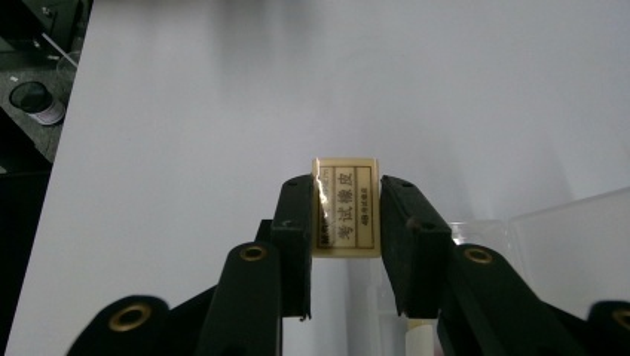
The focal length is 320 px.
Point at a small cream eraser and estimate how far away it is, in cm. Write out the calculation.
Location: (346, 218)
Endpoints: (346, 159), (346, 257)
Apparent size = 257 - 159 = 98 px
True size ≈ 2.9 cm
Depth = focal length · true size / apparent size = 320 · 2.9 / 98 = 9.5 cm
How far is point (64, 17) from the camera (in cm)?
108.4
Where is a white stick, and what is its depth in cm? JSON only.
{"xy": [66, 55], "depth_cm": 89.4}
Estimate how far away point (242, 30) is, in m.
0.237
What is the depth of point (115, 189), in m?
0.185
